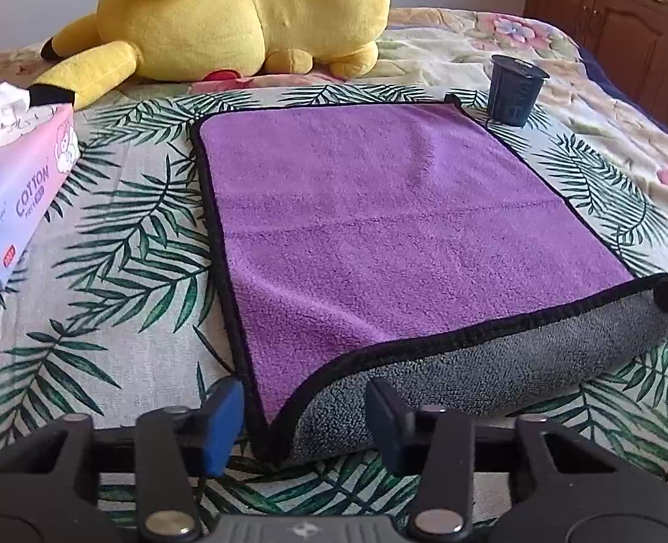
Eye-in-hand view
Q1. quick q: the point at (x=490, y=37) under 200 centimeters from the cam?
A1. yes

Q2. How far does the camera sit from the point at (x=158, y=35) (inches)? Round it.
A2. approx. 18 inches

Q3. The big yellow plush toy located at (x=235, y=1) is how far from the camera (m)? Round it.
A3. approx. 0.47 meters

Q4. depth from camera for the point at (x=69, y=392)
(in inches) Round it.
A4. approx. 7 inches

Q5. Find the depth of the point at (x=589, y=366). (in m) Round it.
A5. approx. 0.21 meters

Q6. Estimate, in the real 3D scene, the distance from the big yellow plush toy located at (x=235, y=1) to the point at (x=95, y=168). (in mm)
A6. approx. 293 millimeters

